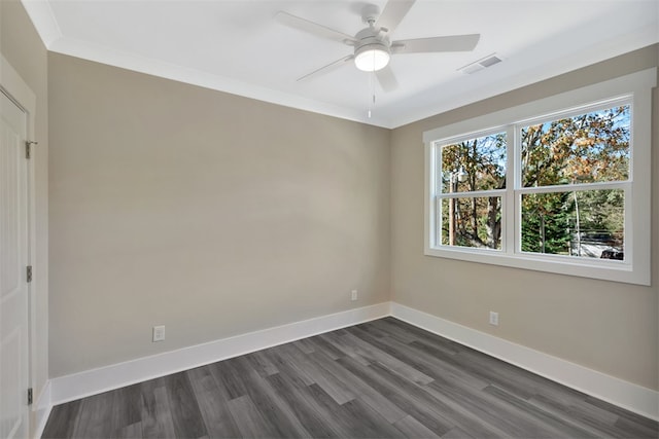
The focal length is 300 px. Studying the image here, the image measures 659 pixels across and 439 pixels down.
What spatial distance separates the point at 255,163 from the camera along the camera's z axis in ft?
10.2

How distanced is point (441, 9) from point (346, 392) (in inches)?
110

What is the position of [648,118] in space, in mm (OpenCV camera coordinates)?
(2234, -707, 2123)

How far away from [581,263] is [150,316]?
11.9 feet

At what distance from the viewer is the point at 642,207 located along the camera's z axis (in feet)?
7.06

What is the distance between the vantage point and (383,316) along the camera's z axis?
13.4 ft

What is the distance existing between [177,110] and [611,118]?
3588 millimetres

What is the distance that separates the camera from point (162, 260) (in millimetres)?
2625

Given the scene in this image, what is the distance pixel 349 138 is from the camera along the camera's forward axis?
382cm

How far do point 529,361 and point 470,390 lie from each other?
0.76 metres

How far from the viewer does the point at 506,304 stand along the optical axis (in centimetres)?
294

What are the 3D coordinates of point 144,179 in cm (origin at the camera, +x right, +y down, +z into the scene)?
(-156, -34, 255)

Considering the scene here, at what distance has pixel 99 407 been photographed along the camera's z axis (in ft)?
7.12

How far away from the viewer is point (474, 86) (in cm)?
309

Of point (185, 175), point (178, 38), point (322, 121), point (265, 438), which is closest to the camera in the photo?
point (265, 438)

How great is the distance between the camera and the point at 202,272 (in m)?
2.81

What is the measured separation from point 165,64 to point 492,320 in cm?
386

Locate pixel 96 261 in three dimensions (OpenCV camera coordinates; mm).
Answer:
(-1829, 331, 2375)

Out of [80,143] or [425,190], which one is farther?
[425,190]

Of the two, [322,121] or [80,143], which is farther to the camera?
[322,121]

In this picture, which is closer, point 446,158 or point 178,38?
point 178,38

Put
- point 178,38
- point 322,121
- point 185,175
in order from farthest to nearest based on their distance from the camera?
point 322,121 → point 185,175 → point 178,38

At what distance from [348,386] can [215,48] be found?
2.90m
